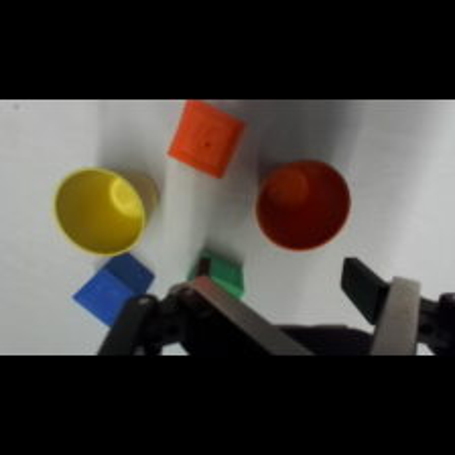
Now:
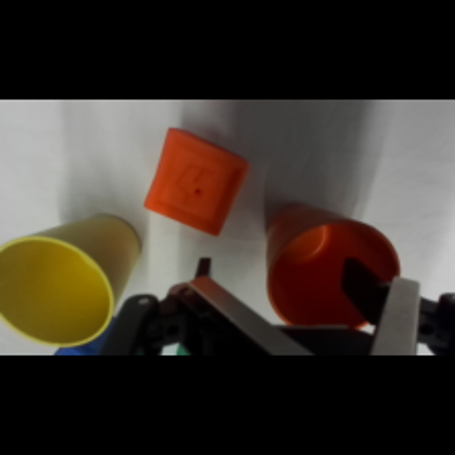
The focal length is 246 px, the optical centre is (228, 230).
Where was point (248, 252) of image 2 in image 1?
[244, 203]
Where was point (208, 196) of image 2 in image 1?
[215, 147]
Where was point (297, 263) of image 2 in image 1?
[283, 212]
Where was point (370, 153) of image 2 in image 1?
[340, 124]
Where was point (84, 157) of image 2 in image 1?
[119, 121]
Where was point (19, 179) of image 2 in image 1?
[67, 138]
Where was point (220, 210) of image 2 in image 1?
[223, 158]
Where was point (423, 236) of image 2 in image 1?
[382, 194]
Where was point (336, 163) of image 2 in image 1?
[314, 131]
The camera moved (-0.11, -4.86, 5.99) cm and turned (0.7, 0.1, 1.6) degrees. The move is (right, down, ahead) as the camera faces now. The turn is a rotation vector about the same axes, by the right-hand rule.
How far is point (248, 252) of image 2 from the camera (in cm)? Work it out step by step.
In image 1: (244, 203)
Lens distortion: small
Corrected for the turn = (244, 203) rotated by (-0.7, -0.1, -1.6) degrees = (243, 206)
Shift in y = 206 - 252 = -46 px
Pixels from centre = 206 - 230 = -24 px
Depth = (focal length * move down - pixels from centre * move ahead) / shift = (246 * (-4.86) - (-24) * 5.99) / (-46) = (-1195.56 - (-143.76)) / (-46) = -1051.8 / (-46) = 22.9 cm
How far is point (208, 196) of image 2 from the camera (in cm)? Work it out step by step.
In image 1: (215, 147)
Lens distortion: small
Corrected for the turn = (215, 147) rotated by (-0.7, -0.1, -1.6) degrees = (212, 151)
Shift in y = 151 - 196 = -45 px
Pixels from centre = 151 - 230 = -79 px
Depth = (focal length * move down - pixels from centre * move ahead) / shift = (246 * (-4.86) - (-79) * 5.99) / (-45) = (-1195.56 - (-473.21)) / (-45) = -722.35 / (-45) = 16.1 cm
